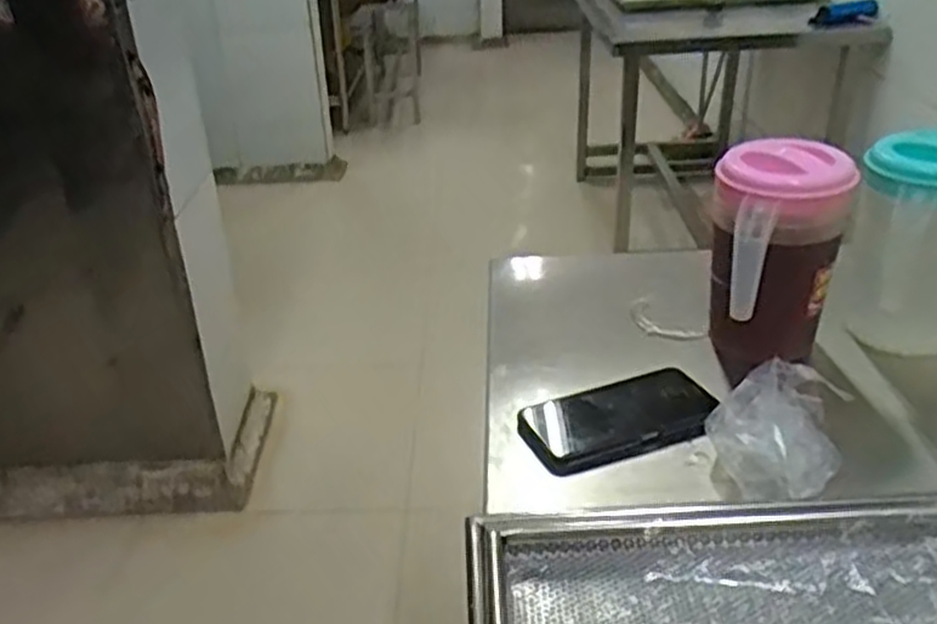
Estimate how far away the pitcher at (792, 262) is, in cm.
74.3
